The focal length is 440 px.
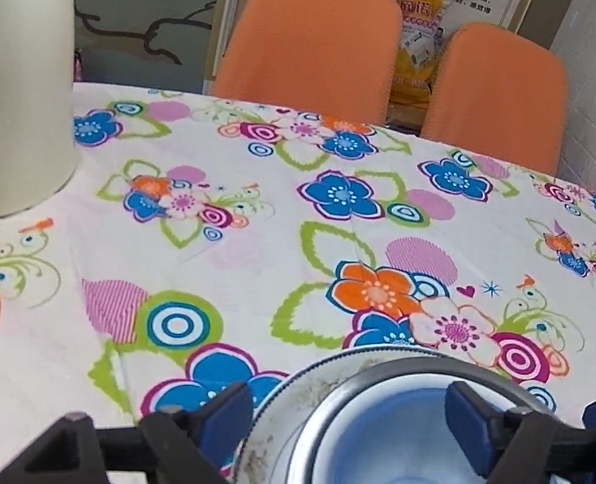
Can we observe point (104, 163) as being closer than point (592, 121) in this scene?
Yes

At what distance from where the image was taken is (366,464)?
17.1 centimetres

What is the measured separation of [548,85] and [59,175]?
3.512 ft

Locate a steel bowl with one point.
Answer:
(320, 422)

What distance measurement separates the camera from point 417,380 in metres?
0.184

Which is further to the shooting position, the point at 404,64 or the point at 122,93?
the point at 404,64

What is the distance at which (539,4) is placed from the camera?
1.188m

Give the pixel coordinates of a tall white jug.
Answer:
(2, 83)

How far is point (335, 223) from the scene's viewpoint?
381mm

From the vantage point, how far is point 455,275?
0.357 metres

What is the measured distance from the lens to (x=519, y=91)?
0.940m

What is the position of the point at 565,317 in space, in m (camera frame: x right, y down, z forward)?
(0.239, 0.065, 0.342)

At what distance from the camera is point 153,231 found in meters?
0.328

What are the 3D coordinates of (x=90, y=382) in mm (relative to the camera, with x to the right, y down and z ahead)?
(-120, 74, 221)

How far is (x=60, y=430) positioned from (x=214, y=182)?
324mm

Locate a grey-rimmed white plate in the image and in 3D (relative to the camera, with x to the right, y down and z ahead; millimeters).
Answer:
(273,422), at (-12, 76, 178)

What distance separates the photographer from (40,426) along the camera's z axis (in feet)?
0.631

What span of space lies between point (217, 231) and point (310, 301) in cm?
9.5

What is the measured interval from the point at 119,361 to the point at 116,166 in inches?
8.44

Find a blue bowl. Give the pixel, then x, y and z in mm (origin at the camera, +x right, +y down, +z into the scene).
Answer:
[395,458], at (42, 97, 179)

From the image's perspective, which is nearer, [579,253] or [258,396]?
[258,396]
